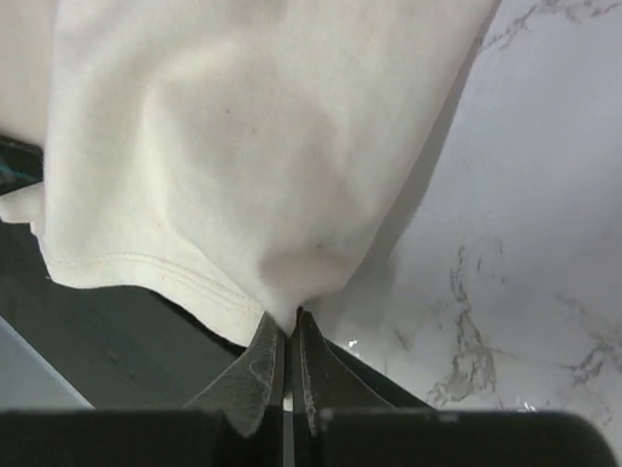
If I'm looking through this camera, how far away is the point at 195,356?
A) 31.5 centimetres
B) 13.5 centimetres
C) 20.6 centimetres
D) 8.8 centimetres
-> C)
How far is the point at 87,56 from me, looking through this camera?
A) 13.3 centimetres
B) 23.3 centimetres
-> A)
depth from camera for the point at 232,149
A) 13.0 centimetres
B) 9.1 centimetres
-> A)
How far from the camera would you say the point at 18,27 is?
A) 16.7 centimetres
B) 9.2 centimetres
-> A)
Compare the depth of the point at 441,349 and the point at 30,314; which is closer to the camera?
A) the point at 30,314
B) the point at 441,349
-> B)
